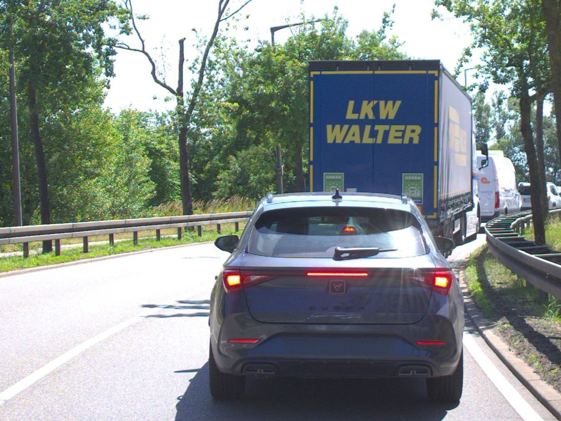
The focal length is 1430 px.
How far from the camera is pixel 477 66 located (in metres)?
29.4

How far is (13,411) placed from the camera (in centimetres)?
945

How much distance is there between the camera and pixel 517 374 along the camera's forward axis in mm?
11578

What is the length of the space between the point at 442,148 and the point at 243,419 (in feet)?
61.7

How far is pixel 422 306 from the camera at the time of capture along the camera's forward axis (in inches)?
350

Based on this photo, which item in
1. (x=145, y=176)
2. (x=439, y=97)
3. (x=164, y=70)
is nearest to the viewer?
(x=439, y=97)

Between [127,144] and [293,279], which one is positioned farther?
[127,144]

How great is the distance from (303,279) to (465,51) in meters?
19.1

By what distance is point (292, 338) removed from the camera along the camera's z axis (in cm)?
884

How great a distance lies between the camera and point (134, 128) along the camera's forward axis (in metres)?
53.5

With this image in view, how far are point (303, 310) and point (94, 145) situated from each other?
3630cm

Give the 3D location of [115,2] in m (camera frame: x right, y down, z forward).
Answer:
(-3.82, -4.79, 32.97)

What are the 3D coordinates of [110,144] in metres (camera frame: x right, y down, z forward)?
(-5.41, -2.08, 45.14)

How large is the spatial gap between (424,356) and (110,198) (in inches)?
1540

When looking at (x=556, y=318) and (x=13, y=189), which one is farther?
(x=13, y=189)

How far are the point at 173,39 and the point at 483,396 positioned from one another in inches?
1312

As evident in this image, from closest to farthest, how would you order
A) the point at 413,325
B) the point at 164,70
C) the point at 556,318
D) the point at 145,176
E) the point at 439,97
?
the point at 413,325 < the point at 556,318 < the point at 439,97 < the point at 164,70 < the point at 145,176

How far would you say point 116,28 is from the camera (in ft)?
109

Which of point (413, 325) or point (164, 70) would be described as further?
point (164, 70)

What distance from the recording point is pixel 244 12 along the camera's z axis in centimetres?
4320

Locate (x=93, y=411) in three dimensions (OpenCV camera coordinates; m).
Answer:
(-1.25, 1.34, 9.56)

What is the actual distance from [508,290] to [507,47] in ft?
37.8

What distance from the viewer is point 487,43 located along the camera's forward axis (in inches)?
1152
